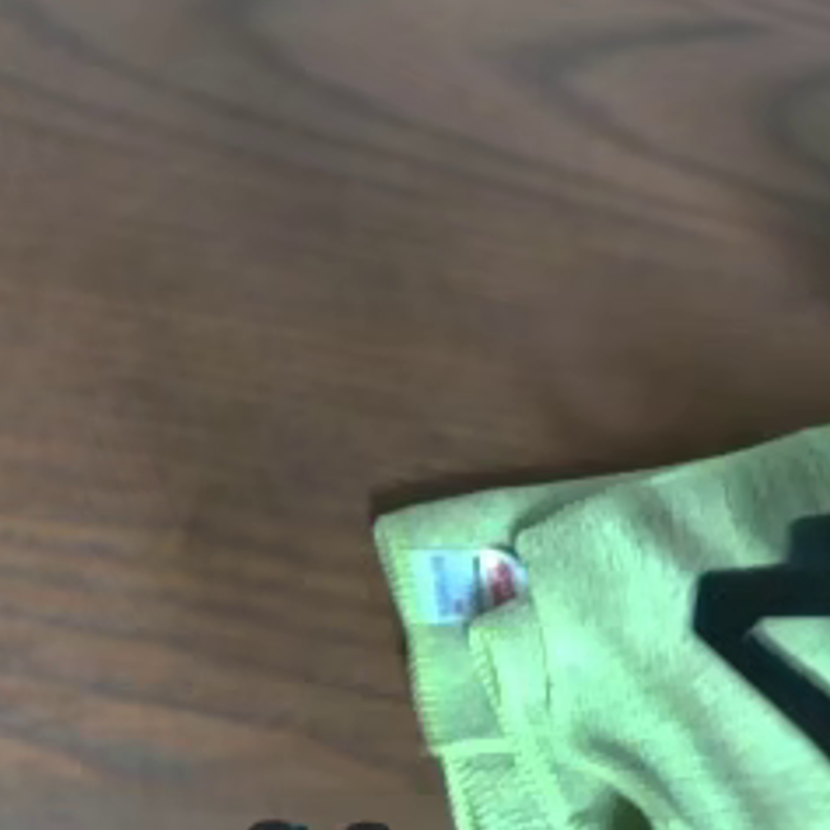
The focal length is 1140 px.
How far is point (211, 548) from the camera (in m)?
0.329
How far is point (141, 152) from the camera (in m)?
0.360
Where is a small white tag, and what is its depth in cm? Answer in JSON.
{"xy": [471, 579], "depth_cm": 31.5}
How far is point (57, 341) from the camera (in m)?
0.337
